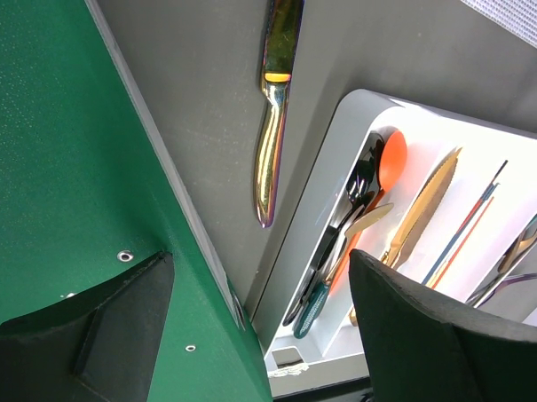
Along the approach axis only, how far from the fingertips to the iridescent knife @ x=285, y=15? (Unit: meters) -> Roughly 0.12 m.
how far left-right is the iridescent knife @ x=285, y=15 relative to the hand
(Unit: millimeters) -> Maybe 13 mm to the right.
